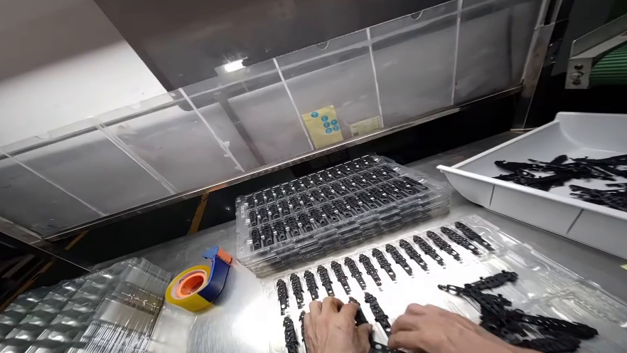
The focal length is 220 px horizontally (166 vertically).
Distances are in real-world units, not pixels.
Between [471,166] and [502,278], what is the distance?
331 millimetres

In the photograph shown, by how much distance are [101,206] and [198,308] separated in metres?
0.48

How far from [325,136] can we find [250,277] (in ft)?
1.68

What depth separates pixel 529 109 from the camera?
733 mm

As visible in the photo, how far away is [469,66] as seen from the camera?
640mm

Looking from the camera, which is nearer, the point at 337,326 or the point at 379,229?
the point at 337,326

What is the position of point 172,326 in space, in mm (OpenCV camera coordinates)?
(-325, 457, 457)

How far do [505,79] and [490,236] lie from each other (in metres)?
0.62

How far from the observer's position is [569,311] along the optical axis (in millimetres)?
294

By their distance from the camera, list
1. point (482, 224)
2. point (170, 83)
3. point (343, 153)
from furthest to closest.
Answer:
point (343, 153), point (170, 83), point (482, 224)

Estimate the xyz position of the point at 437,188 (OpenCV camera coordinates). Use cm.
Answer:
(26.6, 3.6, 49.9)

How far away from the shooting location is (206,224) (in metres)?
2.00

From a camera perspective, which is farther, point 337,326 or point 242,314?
point 242,314

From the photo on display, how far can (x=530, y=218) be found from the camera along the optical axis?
42.7cm

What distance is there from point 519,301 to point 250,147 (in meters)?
0.65

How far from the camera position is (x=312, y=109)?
58.9 cm

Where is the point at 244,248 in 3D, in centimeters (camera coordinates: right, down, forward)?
(-14.8, 20.5, 45.5)

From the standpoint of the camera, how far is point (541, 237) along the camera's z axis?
0.41m

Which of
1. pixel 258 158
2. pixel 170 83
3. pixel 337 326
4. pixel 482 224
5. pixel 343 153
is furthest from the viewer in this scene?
pixel 343 153

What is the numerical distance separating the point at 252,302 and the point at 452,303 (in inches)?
13.92

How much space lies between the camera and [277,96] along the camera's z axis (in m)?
0.56

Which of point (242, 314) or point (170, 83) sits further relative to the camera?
point (170, 83)

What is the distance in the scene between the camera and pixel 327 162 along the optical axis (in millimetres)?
1043
